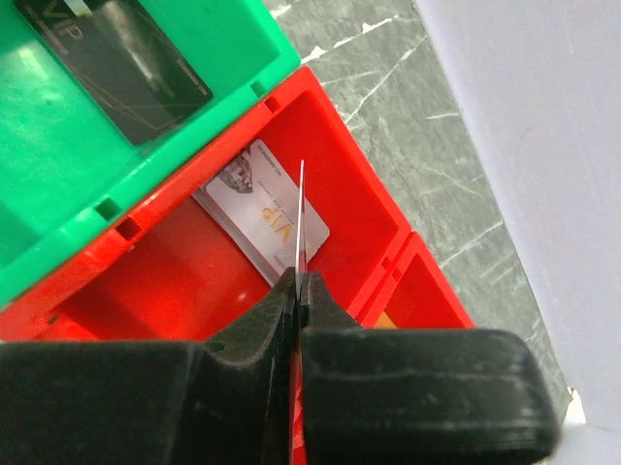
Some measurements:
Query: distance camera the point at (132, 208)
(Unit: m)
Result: 0.144 m
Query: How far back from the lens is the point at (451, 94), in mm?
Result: 431 mm
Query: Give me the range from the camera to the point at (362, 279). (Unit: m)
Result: 0.225 m
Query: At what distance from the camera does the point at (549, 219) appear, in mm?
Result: 469 mm
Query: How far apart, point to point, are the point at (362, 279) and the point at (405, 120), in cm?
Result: 21.2 cm
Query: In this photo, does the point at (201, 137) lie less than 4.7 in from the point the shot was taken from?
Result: no
